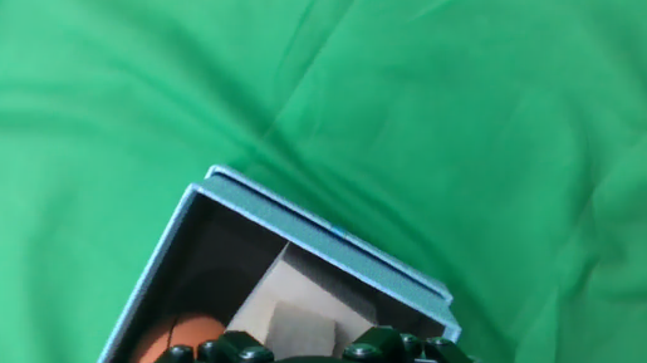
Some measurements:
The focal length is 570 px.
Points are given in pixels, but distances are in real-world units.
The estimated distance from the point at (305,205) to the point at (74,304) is 15.2 centimeters.
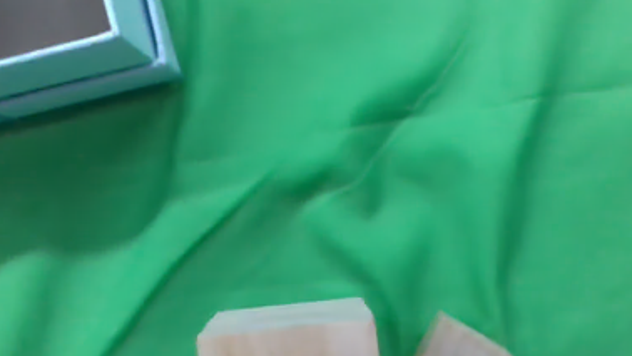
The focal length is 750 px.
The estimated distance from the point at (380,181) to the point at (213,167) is 7.0 centimeters.
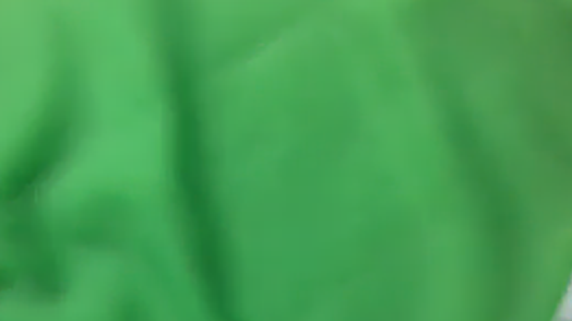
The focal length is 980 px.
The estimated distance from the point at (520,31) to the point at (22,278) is 19.6 centimeters.
